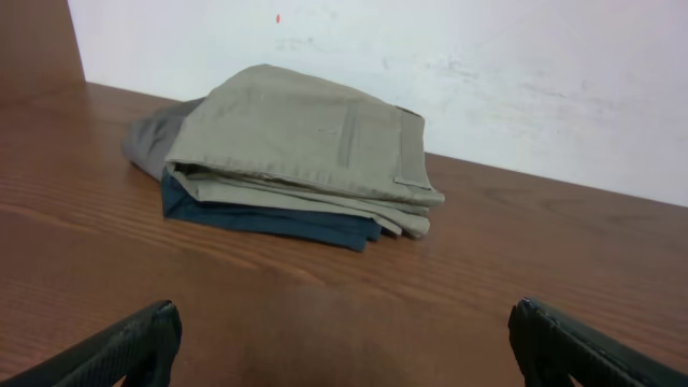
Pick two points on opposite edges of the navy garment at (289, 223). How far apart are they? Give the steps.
Real span ≈ 21.6 cm
Endpoints: (162, 193), (366, 241)
Span in the image = √((366 - 162)² + (241 - 193)²) = 210 px
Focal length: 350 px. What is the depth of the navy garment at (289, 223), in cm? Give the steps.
Distance from the camera = focal length × real span / span in the image = 350 × 21.6 / 210 = 36.0 cm
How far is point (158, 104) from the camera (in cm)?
59.0
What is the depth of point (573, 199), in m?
0.555
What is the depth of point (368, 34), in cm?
52.1
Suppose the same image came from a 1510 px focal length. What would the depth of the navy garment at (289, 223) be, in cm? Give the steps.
Distance from the camera = focal length × real span / span in the image = 1510 × 21.6 / 210 = 155.3 cm
